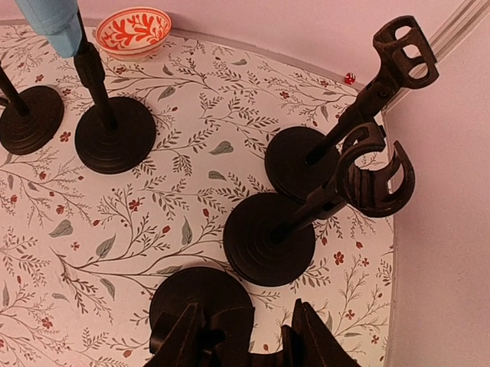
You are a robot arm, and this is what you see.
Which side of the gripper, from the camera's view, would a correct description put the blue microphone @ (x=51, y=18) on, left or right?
Left.
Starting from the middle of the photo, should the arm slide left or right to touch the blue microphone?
Left.
